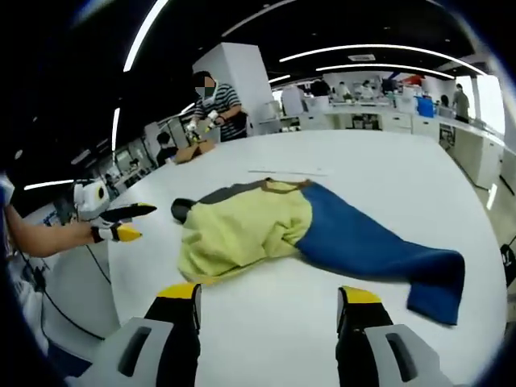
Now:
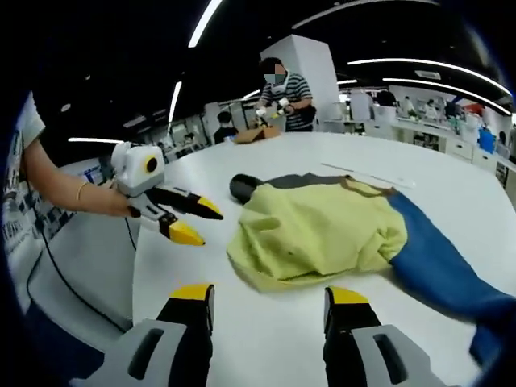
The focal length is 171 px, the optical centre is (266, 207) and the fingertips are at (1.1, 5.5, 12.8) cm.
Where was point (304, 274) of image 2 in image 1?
[230, 269]
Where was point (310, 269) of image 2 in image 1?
[234, 264]
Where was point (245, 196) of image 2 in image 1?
[183, 216]
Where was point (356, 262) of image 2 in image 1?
[265, 252]
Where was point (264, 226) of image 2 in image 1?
[194, 240]
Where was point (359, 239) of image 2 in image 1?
[261, 234]
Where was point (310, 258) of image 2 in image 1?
[227, 255]
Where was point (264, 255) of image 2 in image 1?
[198, 261]
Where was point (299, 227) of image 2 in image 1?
[222, 233]
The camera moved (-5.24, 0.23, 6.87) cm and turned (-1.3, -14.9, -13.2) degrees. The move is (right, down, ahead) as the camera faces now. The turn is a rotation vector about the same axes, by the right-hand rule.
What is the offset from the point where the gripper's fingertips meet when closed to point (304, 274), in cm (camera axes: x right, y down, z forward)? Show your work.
Same point in image 1: (230, 269)
Lens distortion: too large to triangulate
Depth by eye ≈ 18.3 cm
Right of the camera ≈ 4.3 cm
Down from the camera ≈ 7.7 cm
From the fingertips = (right, down, depth) − fingertips = (4.3, 7.7, 18.3) − (1.1, 5.5, 12.8) = (3.2, 2.2, 5.5) cm
Between the fingers? no
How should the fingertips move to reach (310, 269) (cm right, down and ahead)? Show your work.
Same point in image 1: (234, 264)
Lens distortion: too large to triangulate
Depth by eye ≈ 17.4 cm
Right of the camera ≈ 4.8 cm
Down from the camera ≈ 6.8 cm
From the fingertips = (right, down, depth) − fingertips = (4.8, 6.8, 17.4) − (1.1, 5.5, 12.8) = (3.7, 1.3, 4.6) cm
Between the fingers? no
